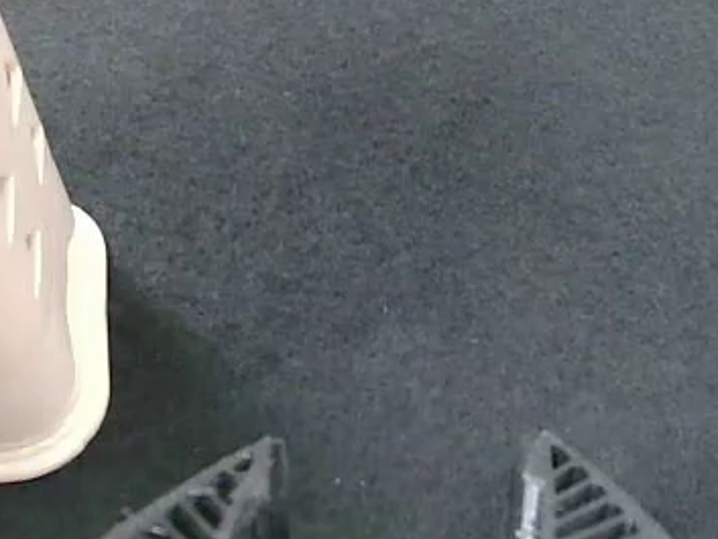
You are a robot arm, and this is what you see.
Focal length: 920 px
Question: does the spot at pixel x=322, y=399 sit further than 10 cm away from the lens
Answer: Yes.

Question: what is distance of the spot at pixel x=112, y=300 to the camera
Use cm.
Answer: 19.8 cm.

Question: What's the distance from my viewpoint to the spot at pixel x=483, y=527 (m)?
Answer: 0.172 m.

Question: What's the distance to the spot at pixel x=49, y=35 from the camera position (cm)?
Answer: 23.9 cm.

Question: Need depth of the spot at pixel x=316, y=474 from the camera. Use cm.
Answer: 17.7 cm.

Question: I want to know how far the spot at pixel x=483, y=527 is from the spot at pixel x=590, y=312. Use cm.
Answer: 5.3 cm.

